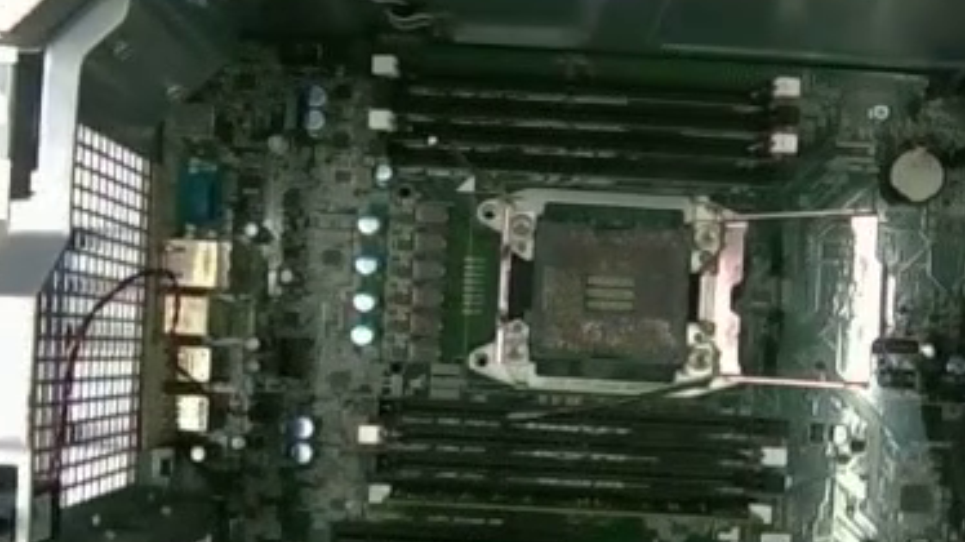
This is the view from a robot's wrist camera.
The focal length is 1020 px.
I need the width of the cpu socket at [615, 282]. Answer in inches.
Approximately 3.4 in.
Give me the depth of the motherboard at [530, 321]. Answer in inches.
Approximately 15.2 in.
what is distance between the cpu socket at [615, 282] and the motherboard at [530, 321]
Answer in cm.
Approximately 3.6 cm.
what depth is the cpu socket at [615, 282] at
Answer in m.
Approximately 0.388 m.
